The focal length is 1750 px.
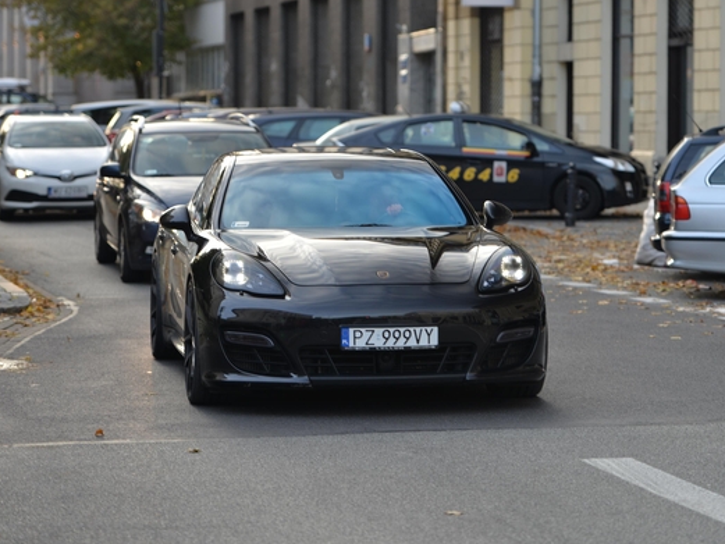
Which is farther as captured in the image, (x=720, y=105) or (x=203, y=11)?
(x=203, y=11)

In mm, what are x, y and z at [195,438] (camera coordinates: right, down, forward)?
(-772, 772, 8123)

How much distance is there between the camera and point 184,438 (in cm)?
812

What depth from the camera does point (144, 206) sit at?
53.2 ft

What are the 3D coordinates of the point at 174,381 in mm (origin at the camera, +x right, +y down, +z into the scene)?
(-1079, 631, 10089)

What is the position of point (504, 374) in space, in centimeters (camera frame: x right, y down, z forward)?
(71, 52, 881)

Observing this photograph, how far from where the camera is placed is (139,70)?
69.3m

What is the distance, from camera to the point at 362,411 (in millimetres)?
8908

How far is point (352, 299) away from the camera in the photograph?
8564mm

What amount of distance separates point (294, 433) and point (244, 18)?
5611 centimetres

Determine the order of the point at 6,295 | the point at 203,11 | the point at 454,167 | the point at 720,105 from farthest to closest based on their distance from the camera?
the point at 203,11 > the point at 720,105 > the point at 454,167 > the point at 6,295

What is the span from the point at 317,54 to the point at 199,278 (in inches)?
1882

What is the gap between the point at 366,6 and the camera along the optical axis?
5081 centimetres

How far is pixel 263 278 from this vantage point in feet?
28.7

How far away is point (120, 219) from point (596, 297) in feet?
15.6

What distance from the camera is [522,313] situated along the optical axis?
877cm

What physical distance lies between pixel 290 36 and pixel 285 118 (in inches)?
1197

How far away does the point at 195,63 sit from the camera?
7130cm

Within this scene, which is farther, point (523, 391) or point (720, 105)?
point (720, 105)

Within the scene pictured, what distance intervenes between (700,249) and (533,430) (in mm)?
7231

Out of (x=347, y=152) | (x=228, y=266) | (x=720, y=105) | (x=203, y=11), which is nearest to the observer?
(x=228, y=266)

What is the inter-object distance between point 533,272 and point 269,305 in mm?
1406

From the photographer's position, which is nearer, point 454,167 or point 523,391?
point 523,391
